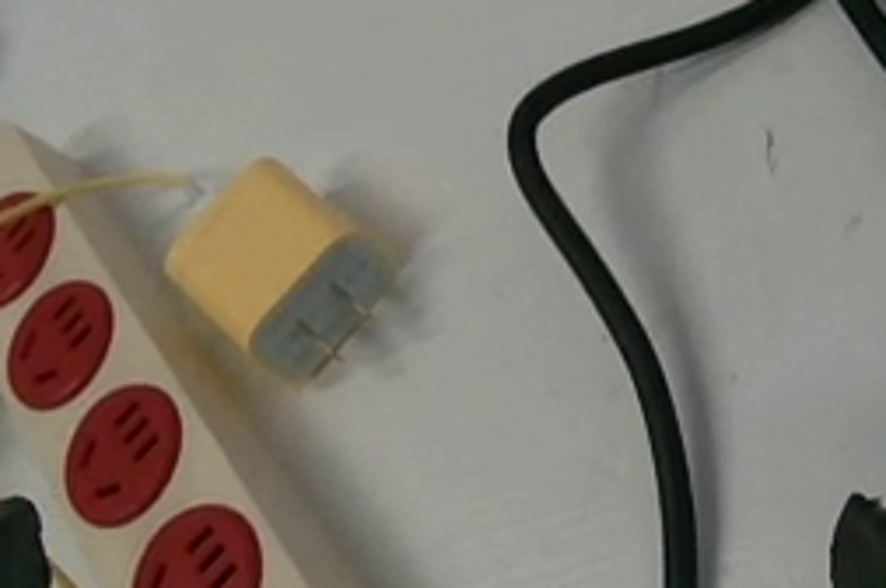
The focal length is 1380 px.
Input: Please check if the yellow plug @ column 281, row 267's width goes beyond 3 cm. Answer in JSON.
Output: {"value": true}
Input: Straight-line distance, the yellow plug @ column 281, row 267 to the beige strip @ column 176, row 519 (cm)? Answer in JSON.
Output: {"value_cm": 6.5}
